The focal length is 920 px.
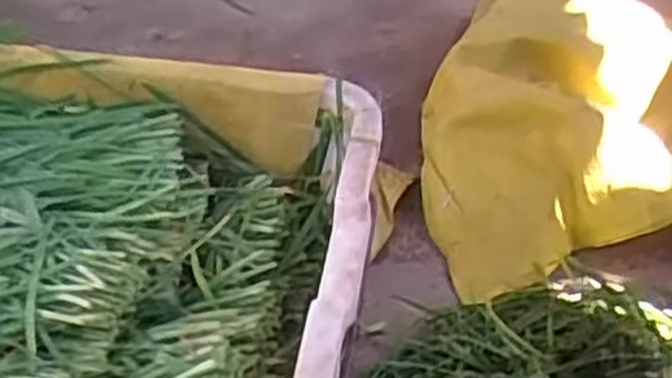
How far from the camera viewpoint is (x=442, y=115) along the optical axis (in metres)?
1.248

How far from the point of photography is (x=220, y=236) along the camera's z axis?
2.602 feet

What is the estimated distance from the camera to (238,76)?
836mm

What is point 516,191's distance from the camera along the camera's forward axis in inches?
47.09

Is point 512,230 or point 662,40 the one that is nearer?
point 512,230

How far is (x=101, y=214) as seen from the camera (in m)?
0.720

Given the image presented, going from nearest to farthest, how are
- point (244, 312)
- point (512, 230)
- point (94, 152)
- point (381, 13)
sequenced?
point (244, 312)
point (94, 152)
point (512, 230)
point (381, 13)

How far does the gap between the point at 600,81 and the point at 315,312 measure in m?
0.822

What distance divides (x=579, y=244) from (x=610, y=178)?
96mm

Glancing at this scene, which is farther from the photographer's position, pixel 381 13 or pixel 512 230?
pixel 381 13

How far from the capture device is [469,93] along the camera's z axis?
123.1 centimetres

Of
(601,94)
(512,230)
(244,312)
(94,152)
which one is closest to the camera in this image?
(244,312)

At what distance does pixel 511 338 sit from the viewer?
3.288 ft

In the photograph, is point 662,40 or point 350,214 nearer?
point 350,214

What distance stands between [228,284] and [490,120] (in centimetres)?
58.9

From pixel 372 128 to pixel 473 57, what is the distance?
508 mm

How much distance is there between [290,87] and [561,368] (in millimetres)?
396

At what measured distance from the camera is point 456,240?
1.146 meters

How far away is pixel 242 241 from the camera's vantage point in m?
0.774

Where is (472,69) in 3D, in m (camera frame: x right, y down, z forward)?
(0.184, -0.162, 1.236)

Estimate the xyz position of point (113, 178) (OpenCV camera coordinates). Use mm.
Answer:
(-185, -9, 774)

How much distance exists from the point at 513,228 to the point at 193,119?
49.1cm

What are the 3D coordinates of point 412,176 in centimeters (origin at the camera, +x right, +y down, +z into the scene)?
(10.7, -1.8, 128.2)
